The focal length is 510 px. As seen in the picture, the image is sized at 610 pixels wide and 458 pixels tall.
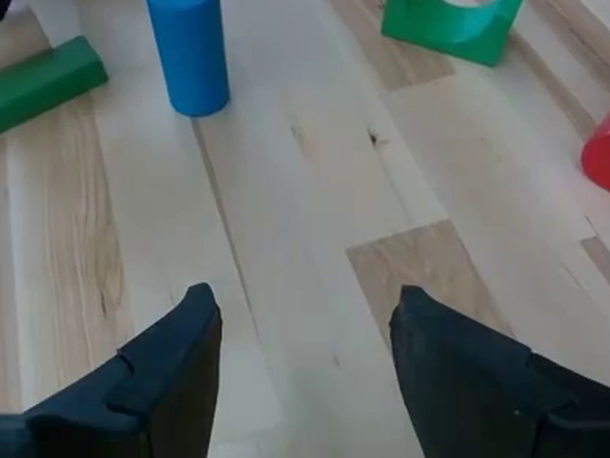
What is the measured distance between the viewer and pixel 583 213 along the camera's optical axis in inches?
8.68

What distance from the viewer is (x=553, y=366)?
0.074m

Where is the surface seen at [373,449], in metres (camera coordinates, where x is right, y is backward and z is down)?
(0.022, -0.172, 0.073)

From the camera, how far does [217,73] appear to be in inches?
8.87

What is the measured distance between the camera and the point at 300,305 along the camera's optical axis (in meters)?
0.196

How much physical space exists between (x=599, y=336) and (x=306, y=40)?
0.189m

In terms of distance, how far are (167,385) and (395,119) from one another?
0.202 meters

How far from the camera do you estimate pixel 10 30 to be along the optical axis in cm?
24.0

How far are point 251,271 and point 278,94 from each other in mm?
96

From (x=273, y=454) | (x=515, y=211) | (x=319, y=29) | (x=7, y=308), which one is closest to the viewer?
(x=273, y=454)

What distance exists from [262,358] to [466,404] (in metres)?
0.117

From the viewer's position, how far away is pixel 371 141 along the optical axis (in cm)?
23.7

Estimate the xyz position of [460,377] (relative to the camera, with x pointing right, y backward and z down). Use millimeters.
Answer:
(23, -79, 22)

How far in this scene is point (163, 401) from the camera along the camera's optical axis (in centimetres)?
6.2

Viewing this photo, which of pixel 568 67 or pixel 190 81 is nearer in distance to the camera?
pixel 190 81

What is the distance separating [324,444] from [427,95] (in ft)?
0.542

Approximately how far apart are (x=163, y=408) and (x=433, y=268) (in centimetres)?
15.9

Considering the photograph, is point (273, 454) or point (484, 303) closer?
point (273, 454)

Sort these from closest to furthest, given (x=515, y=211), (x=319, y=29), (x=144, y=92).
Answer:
1. (x=515, y=211)
2. (x=144, y=92)
3. (x=319, y=29)

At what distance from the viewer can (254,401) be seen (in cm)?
17.8

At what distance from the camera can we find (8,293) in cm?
19.3

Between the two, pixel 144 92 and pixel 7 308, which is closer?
pixel 7 308

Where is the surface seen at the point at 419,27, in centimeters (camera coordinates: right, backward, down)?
(5.6, -26.1, -10.1)
